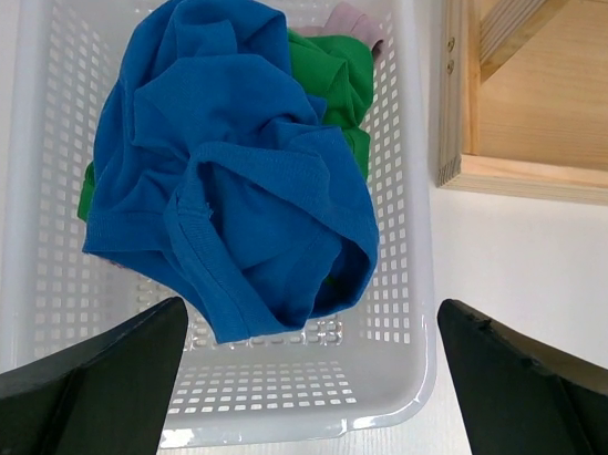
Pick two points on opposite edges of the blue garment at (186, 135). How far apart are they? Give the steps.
Actual span ~ 20.8 cm
Opposite edges: (136, 29), (279, 331)
Span in pixels = sqrt((279 - 136)**2 + (331 - 29)**2) = 334 px
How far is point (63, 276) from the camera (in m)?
0.291
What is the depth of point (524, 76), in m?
0.430
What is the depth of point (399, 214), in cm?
30.5
